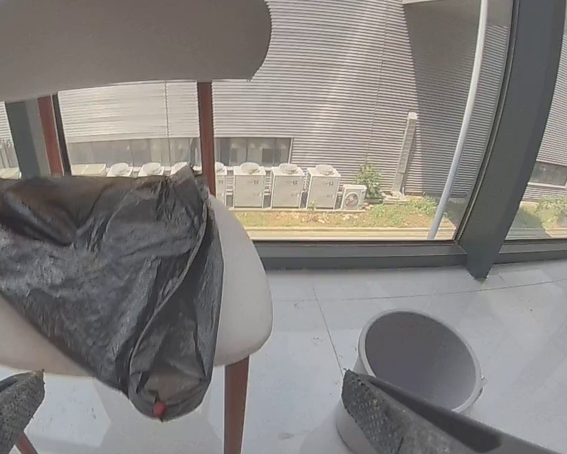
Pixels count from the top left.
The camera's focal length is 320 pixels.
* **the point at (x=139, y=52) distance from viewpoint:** 14 inches.
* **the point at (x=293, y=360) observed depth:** 30 inches.
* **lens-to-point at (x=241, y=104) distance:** 32 inches.
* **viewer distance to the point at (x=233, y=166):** 35 inches.
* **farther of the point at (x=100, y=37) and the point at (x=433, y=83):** The point at (x=433, y=83).
